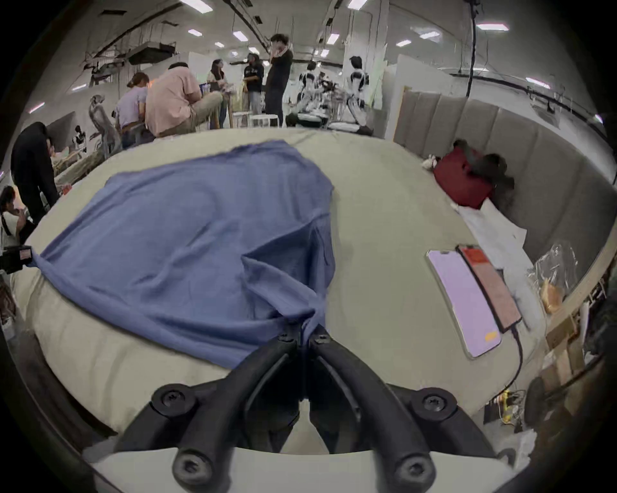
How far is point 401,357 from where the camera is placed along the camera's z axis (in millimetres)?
124

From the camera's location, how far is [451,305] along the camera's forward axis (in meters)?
0.160

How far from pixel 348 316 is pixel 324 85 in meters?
3.410

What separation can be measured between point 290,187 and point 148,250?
0.229 meters

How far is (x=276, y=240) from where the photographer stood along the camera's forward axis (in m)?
0.174

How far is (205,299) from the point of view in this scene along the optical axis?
13.5 centimetres

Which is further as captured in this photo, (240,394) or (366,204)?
(366,204)

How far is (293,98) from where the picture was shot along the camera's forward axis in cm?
296.8

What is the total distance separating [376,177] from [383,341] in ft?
1.210

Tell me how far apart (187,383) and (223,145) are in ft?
2.095

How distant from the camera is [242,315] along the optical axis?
5.11 inches

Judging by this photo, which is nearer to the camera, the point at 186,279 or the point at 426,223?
the point at 186,279

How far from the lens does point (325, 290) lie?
0.165 metres

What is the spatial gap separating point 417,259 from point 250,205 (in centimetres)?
24.0

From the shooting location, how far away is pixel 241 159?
384mm

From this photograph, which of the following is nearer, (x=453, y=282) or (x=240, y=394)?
(x=240, y=394)

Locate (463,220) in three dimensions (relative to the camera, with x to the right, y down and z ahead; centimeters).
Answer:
(35.2, -6.0, 31.3)

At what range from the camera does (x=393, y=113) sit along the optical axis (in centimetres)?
216.9

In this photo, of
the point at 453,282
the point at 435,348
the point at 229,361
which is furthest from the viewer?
the point at 453,282

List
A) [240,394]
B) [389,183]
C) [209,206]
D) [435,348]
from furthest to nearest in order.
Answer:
[389,183]
[209,206]
[435,348]
[240,394]

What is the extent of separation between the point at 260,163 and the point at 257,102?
11.301ft

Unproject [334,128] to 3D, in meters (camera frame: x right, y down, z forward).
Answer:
(0.399, -1.811, 2.415)

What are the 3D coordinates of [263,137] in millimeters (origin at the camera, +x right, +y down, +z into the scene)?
(-169, -410, 598)
